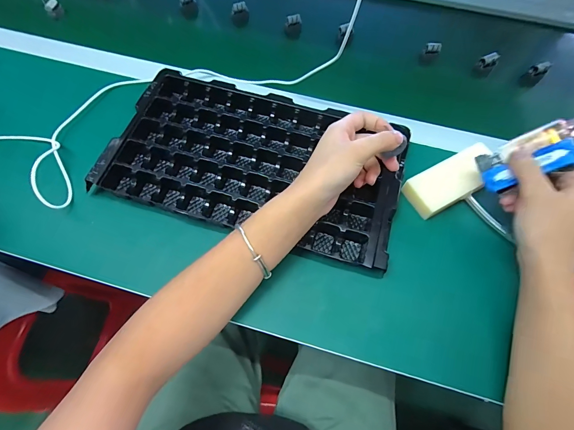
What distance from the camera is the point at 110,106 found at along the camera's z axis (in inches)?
18.15

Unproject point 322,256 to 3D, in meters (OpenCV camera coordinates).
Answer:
(0.042, 0.048, 0.358)

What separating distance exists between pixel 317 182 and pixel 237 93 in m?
0.209

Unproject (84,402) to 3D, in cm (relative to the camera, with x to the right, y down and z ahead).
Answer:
(-16.0, 14.9, 24.6)

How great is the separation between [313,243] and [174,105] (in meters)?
0.265

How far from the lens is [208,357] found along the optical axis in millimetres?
453

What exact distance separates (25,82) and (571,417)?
810mm

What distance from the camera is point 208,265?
0.956 ft

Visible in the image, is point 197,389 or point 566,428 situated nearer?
point 566,428

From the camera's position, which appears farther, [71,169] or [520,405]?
[71,169]

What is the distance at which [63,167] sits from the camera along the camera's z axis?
400mm

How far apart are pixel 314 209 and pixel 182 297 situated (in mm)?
150

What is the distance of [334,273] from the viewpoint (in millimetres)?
354

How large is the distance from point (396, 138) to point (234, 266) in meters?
0.202

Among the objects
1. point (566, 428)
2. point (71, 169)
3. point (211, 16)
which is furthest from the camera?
point (211, 16)

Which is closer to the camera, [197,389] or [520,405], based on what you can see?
[520,405]

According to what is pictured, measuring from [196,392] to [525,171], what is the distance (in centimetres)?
48.1

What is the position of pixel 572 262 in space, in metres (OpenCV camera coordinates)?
(0.259, 0.043, 0.282)

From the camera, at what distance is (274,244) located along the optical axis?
30.5 centimetres

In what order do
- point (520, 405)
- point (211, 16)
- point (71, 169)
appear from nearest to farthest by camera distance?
point (520, 405), point (71, 169), point (211, 16)

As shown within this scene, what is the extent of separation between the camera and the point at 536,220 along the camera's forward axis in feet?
0.958

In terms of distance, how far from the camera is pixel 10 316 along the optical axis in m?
0.533

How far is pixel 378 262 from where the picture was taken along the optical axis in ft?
1.097
